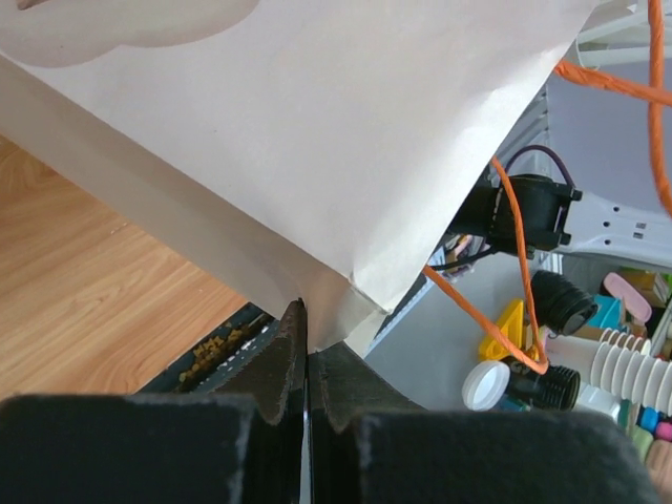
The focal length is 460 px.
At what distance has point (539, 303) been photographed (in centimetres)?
82.0

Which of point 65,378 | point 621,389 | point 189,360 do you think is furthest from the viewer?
point 621,389

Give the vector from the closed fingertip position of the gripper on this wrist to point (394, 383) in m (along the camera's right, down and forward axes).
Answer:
(0.084, 0.153, 0.444)

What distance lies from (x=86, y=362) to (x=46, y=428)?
0.329m

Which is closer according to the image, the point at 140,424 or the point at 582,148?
the point at 140,424

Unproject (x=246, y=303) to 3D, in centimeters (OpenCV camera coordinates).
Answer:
(-8.6, 5.0, 42.9)

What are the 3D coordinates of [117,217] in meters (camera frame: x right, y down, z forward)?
(-0.154, -0.024, 0.310)

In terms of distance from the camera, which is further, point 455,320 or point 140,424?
point 455,320

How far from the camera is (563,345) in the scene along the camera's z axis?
87.4 centimetres

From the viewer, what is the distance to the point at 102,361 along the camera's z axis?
12.63 inches

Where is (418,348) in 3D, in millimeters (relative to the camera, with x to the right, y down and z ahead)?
(110, 130, 620)

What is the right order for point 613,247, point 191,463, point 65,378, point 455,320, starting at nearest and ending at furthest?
point 191,463 < point 65,378 < point 613,247 < point 455,320

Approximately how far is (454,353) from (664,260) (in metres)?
0.314

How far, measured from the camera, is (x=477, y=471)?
32 millimetres

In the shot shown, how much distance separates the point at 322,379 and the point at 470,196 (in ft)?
1.611

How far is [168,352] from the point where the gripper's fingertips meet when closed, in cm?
25.1

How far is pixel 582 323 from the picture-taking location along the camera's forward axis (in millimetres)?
815

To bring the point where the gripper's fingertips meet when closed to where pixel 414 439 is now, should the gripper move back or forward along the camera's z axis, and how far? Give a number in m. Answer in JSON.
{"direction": "back", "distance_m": 0.116}

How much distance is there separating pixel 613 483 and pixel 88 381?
35.5 cm

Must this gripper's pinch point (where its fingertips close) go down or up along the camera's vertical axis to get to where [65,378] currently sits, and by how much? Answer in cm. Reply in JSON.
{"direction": "down", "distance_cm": 7.0}

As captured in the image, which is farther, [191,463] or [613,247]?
[613,247]

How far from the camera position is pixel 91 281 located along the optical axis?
30.6 centimetres

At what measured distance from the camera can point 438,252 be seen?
24.35 inches

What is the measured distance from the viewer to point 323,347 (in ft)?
0.342

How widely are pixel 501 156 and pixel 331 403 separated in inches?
27.14

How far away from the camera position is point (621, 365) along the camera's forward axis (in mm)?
812

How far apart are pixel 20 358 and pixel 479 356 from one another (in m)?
0.653
